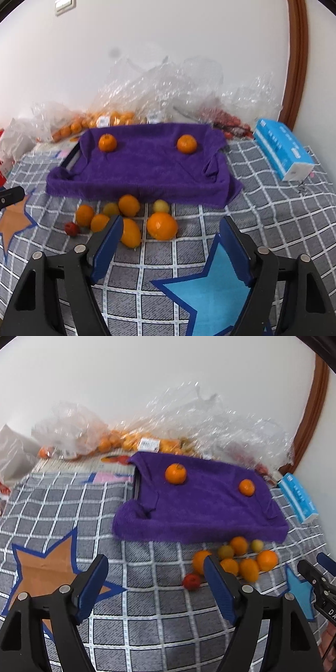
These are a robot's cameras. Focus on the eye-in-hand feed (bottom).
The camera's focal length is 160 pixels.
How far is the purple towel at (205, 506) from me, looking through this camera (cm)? 30.5
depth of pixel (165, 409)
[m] 0.366
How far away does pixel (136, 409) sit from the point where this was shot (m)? 0.411
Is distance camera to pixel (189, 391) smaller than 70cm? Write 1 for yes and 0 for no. 1
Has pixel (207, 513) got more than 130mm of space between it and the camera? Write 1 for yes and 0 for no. 1
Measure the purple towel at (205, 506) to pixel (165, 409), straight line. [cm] 27.0
